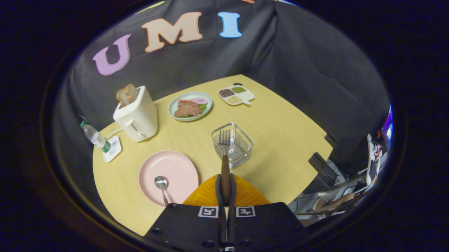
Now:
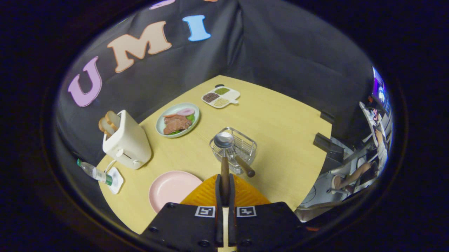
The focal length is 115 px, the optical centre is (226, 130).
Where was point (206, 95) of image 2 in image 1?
[223, 90]
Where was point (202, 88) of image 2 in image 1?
[220, 82]
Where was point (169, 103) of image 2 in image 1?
[187, 90]
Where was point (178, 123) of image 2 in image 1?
[189, 109]
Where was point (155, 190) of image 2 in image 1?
[148, 165]
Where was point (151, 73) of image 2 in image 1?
[178, 58]
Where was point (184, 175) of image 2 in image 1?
[181, 157]
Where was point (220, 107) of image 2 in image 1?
[232, 104]
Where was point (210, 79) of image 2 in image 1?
[231, 76]
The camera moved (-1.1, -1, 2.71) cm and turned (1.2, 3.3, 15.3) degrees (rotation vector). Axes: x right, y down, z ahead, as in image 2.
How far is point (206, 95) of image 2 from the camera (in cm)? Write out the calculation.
Match in image 1: (223, 90)
Lens distortion: too large to triangulate
Estimated depth ≈ 57.8 cm
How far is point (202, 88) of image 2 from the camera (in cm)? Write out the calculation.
Match in image 1: (220, 82)
Lens distortion: too large to triangulate
Estimated depth ≈ 68.0 cm
